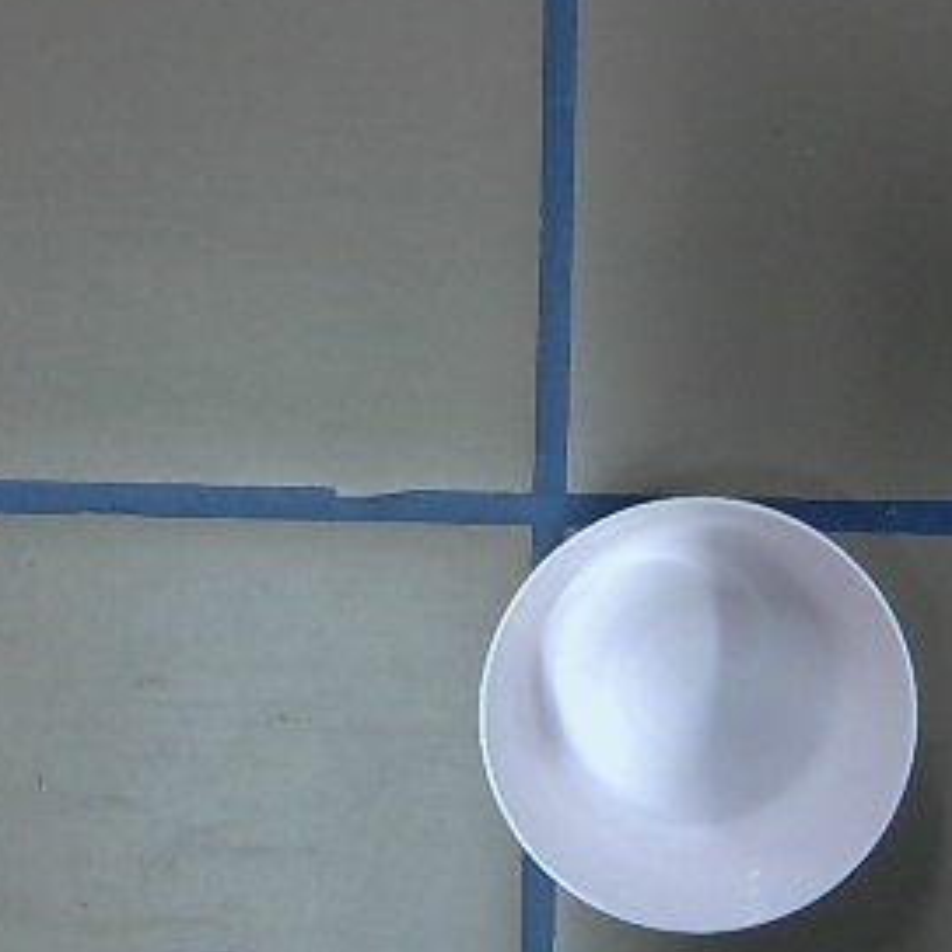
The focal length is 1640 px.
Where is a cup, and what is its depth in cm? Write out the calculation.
Pixel: (698, 677)
Edge pixels: (481, 715), (915, 715)
Span in the image = 915 − 481 = 434 px
Real span ≈ 11.9 cm
Depth = focal length × real span / span in the image = 1640 × 11.9 / 434 = 45.0 cm
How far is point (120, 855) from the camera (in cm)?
49.8
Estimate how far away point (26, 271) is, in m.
0.487
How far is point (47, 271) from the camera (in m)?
0.486
